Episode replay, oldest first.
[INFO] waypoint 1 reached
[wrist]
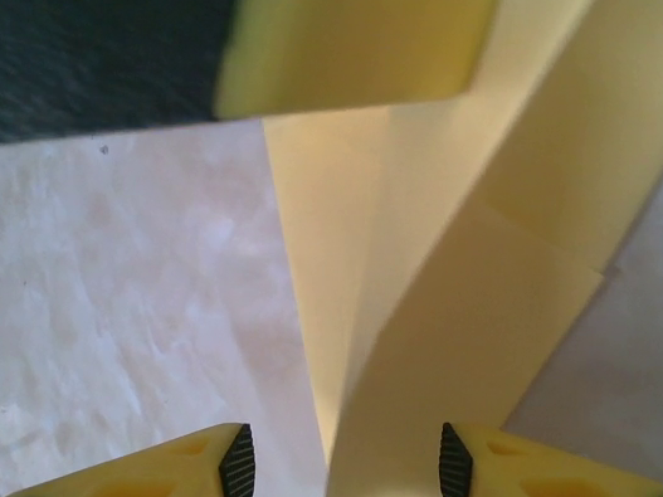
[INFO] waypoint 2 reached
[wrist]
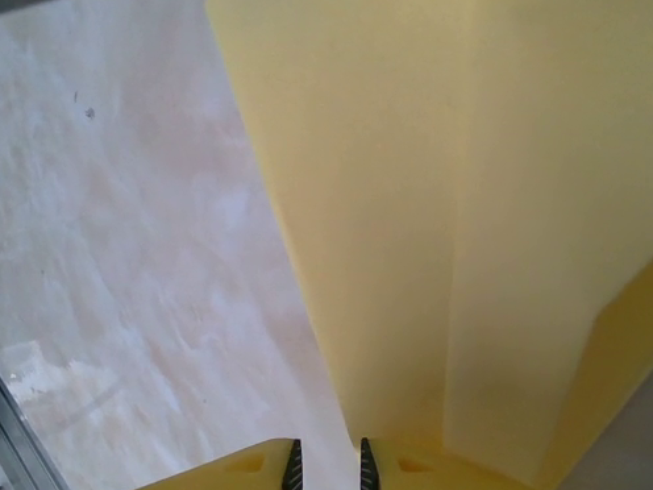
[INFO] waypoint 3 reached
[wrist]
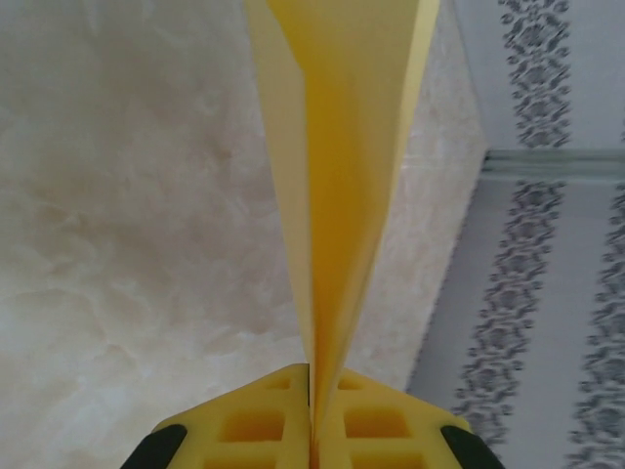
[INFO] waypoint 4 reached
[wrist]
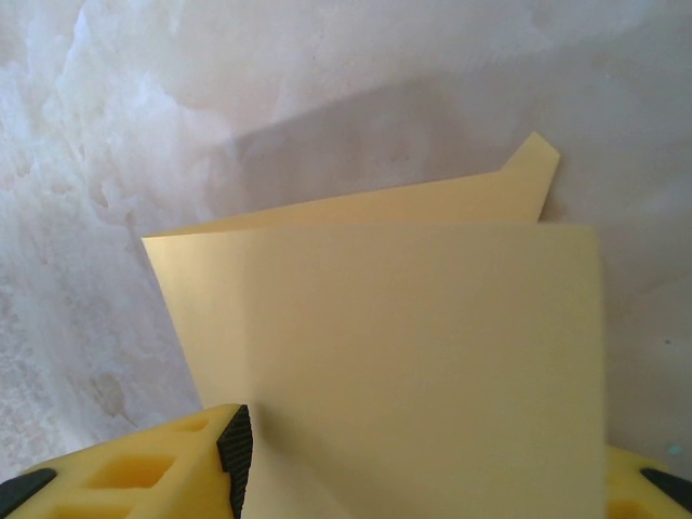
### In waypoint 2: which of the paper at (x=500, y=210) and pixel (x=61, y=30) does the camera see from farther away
pixel (x=61, y=30)

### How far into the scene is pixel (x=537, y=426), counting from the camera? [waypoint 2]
8 cm

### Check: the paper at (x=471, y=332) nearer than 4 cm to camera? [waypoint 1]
no

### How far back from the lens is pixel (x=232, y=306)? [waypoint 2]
13 cm

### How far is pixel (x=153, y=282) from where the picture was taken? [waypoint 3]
20 cm

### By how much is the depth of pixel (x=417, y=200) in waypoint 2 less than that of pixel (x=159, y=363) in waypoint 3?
11 cm

